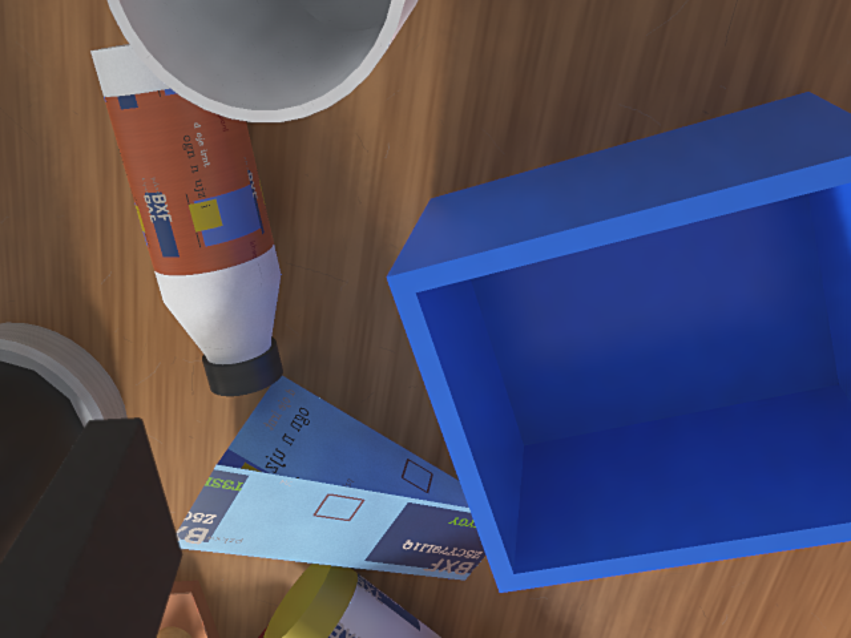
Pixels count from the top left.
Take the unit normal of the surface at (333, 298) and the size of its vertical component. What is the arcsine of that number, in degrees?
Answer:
Around 90°.
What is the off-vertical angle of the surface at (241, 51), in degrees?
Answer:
Around 7°.
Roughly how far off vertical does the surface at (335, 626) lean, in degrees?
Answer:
Around 46°.
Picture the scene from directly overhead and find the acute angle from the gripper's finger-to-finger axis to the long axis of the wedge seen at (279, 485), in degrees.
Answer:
Around 34°.
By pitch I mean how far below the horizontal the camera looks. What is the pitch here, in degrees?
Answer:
Around 65°.
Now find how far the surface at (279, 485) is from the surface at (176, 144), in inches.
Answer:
Around 5.1 inches.
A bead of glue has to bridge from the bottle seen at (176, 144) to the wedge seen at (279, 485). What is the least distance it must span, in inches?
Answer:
Around 0.4 inches.
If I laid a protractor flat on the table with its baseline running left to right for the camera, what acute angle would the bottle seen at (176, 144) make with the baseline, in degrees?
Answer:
Around 81°.
